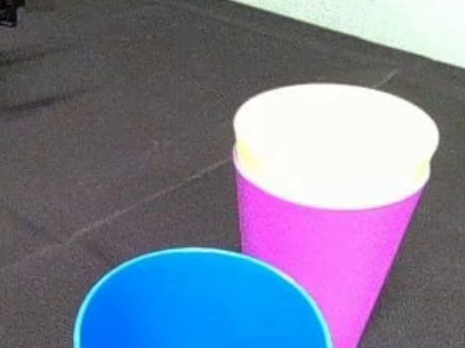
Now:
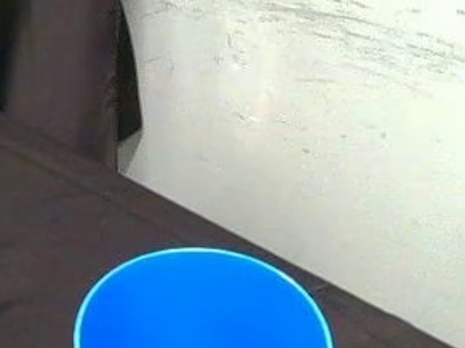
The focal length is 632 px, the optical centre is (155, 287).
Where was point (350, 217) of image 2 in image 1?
[447, 32]
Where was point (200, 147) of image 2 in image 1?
out of view
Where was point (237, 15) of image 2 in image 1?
out of view
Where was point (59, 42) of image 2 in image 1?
out of view
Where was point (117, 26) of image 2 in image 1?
out of view
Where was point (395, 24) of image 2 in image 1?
out of view
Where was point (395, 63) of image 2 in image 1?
out of view
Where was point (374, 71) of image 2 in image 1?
out of view
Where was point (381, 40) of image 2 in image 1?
out of view
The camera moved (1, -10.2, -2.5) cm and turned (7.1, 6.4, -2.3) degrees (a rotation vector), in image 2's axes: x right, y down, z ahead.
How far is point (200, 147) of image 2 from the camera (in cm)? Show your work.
Same point in image 1: out of view, so can't triangulate
Depth ≈ 99.1 cm
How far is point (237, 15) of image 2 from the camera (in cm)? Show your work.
Same point in image 1: out of view, so can't triangulate
Depth ≈ 84.9 cm
